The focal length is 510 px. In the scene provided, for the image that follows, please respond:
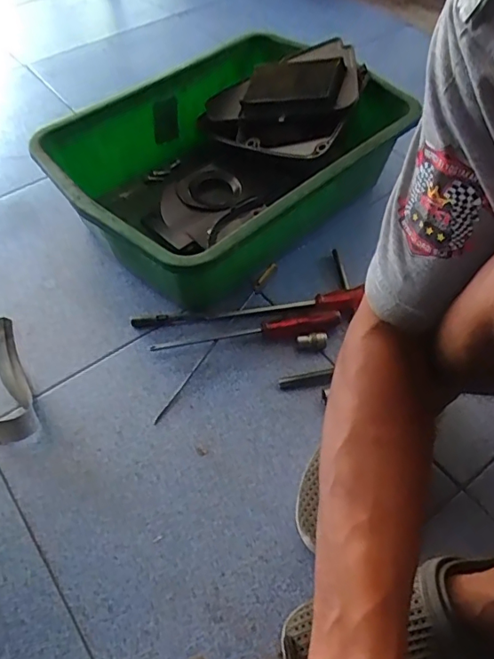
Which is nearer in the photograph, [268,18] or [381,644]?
[381,644]

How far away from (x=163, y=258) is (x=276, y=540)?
0.334m

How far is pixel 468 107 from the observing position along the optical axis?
25.3cm

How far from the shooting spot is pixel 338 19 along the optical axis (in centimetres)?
139.0

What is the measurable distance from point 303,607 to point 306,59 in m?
0.775

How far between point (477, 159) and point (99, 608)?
517 millimetres

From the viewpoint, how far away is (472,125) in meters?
0.254

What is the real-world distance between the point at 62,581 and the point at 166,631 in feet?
0.398

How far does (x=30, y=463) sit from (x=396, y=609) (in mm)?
464

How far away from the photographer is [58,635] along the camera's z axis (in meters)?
0.496

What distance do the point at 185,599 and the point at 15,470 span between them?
249 mm

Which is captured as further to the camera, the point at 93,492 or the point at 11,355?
the point at 11,355

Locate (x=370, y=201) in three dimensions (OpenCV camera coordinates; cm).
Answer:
(21.1, -21.8, 86.8)

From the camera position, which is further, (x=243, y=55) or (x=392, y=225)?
(x=243, y=55)

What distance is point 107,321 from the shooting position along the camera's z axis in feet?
2.394

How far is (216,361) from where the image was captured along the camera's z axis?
0.676 meters

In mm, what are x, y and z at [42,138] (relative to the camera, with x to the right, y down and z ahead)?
(-298, -279, 744)

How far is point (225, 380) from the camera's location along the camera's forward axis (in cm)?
66.1

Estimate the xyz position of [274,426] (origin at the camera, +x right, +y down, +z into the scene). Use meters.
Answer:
(0.034, 0.119, 0.625)

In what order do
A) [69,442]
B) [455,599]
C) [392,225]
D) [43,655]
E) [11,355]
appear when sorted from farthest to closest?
[11,355] > [69,442] > [43,655] > [455,599] > [392,225]

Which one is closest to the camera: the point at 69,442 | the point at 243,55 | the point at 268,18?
the point at 69,442

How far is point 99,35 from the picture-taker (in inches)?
52.16

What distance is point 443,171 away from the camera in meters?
0.280
